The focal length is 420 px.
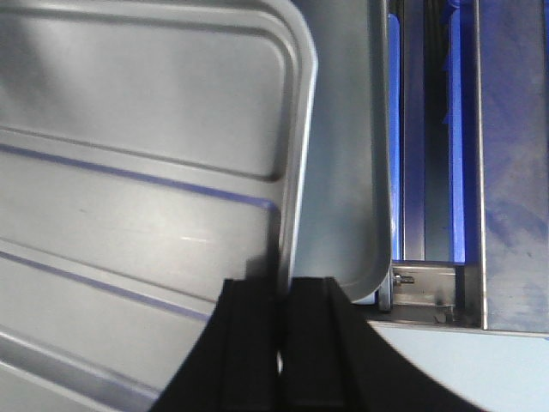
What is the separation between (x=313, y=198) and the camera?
28.0 centimetres

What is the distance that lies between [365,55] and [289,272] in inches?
7.74

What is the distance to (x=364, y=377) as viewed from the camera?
7.1cm

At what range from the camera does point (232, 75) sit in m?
0.140

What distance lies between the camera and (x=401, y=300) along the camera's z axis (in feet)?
0.952

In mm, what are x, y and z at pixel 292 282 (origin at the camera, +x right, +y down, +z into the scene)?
(5, 23, 110)

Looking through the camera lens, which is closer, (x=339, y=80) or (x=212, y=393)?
(x=212, y=393)

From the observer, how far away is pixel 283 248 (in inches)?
4.75

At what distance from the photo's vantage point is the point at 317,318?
0.314ft

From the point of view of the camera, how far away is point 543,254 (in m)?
0.240

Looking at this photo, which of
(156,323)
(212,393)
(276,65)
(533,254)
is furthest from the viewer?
(533,254)

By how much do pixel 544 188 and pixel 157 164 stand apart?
21.6cm

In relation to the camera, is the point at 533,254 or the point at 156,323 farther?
the point at 533,254

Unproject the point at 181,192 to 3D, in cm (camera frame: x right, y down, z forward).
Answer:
(-3.2, 0.0, 14.8)

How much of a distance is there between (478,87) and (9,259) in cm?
26.1

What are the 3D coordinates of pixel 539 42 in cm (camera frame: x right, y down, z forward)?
(15.5, -8.8, 24.9)

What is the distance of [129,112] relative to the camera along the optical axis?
0.152 meters

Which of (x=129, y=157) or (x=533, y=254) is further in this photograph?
(x=533, y=254)

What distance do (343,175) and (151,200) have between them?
0.154 metres

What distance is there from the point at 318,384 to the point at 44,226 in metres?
0.136

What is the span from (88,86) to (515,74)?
0.762 feet

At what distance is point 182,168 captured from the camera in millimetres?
147

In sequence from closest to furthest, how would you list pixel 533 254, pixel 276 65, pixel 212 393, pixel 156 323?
pixel 212 393
pixel 276 65
pixel 156 323
pixel 533 254
